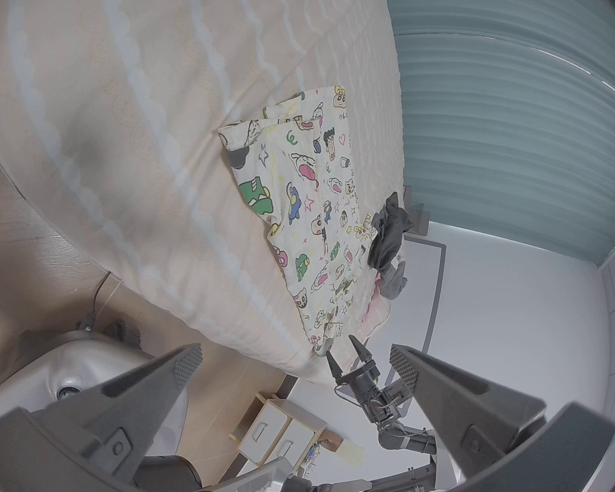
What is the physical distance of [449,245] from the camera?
166.6 centimetres

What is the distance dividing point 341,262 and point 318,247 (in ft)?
0.54

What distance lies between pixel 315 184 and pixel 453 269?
176.9cm

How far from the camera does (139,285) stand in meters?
0.17

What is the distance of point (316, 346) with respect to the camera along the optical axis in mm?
475

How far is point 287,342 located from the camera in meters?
0.38

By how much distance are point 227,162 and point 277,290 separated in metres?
0.20

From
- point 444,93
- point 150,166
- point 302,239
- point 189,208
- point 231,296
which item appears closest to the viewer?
point 150,166

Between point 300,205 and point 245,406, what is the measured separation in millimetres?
1350

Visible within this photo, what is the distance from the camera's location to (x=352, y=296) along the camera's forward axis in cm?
62.3

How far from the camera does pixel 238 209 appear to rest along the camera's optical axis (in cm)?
20.6

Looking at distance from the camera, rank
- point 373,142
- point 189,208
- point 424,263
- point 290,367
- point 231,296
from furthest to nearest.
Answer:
point 424,263 > point 373,142 > point 290,367 > point 231,296 > point 189,208

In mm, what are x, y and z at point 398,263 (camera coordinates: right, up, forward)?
(572, -107, 1208)

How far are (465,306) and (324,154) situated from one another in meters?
1.66

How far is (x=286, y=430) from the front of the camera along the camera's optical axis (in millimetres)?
892

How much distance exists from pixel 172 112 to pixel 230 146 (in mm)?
59

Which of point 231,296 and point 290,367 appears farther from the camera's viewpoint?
point 290,367

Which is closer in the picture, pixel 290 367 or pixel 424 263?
pixel 290 367

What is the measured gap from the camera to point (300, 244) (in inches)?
12.16

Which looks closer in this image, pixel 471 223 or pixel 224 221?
pixel 224 221

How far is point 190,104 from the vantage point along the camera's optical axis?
0.433 feet

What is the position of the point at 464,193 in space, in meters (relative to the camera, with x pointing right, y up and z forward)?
(1.398, 0.472, 1.499)

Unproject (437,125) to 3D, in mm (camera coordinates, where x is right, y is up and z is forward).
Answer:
(982, 896, 1214)
